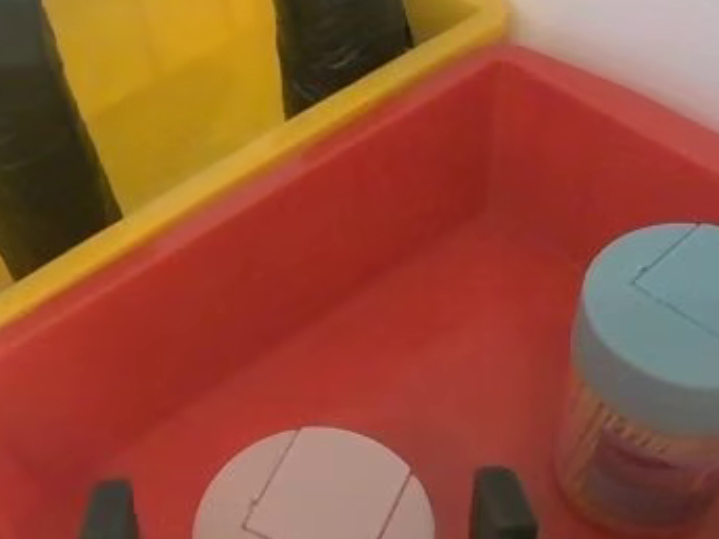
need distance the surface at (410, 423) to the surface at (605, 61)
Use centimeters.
14.4cm
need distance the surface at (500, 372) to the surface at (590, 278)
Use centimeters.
8.9cm
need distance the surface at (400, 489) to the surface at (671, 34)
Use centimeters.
18.9cm
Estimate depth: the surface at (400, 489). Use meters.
0.163m
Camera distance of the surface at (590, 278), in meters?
0.199m
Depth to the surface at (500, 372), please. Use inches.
11.1in
